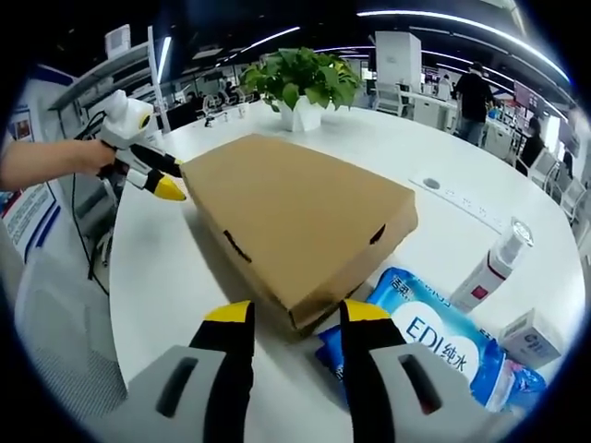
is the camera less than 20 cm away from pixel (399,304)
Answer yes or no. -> Yes.
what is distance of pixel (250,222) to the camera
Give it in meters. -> 0.145 m.
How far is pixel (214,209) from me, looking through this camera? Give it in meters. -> 0.163 m.
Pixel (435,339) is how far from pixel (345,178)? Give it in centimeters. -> 16.6 cm.
